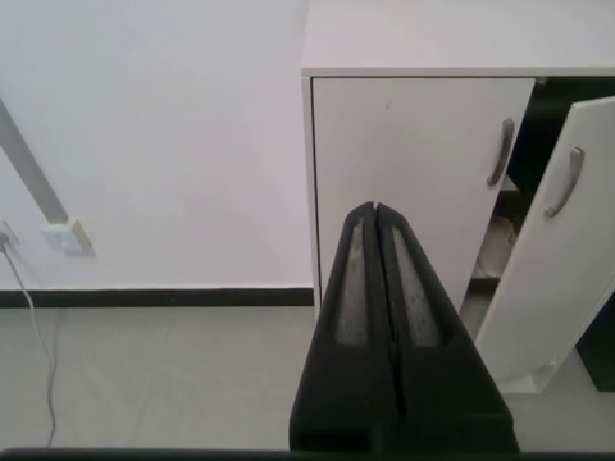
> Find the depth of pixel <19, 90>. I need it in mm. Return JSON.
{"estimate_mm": 855}
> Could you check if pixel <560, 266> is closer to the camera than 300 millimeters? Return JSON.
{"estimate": false}
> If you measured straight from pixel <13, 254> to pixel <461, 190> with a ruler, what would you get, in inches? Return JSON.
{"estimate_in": 45.8}
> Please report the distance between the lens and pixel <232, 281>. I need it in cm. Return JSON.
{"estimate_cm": 121.8}
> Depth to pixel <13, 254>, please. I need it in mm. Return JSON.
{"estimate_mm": 1172}
